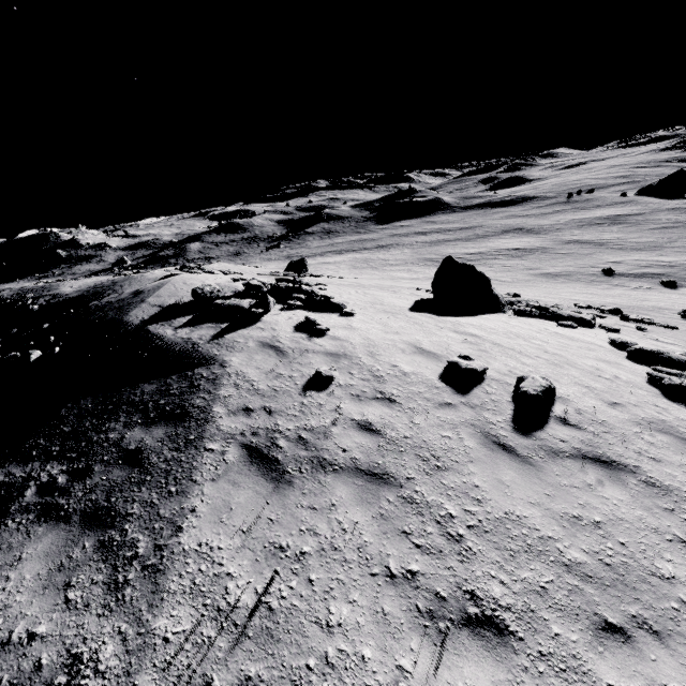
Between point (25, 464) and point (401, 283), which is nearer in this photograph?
point (25, 464)

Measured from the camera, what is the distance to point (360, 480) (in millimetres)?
5332

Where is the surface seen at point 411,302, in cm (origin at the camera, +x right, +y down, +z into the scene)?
(327, -193, 1647)

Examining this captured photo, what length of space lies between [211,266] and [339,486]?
153 feet

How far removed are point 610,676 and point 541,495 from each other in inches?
85.9

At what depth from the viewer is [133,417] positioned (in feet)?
23.1

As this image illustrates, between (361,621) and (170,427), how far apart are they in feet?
15.3

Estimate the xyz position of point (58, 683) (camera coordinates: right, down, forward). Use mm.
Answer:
(-2677, 3201, 3227)

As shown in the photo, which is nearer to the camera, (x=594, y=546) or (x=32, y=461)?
(x=594, y=546)

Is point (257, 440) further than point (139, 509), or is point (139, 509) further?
point (257, 440)

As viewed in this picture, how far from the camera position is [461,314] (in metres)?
14.7

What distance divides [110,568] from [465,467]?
5.16 meters

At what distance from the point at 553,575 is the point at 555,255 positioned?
2088 inches

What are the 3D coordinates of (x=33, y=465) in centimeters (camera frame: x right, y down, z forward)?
(-557, 221, 618)

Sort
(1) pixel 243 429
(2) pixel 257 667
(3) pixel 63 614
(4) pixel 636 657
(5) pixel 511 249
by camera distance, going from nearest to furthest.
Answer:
(2) pixel 257 667 < (4) pixel 636 657 < (3) pixel 63 614 < (1) pixel 243 429 < (5) pixel 511 249

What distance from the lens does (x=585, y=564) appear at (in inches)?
171

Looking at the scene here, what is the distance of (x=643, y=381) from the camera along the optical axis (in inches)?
370

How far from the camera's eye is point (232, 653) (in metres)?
3.38

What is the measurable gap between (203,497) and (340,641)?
98.6 inches

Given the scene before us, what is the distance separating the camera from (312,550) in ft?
14.2

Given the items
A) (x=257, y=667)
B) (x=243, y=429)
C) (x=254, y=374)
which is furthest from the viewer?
(x=254, y=374)

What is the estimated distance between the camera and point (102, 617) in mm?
3711

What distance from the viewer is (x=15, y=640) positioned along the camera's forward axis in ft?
11.8
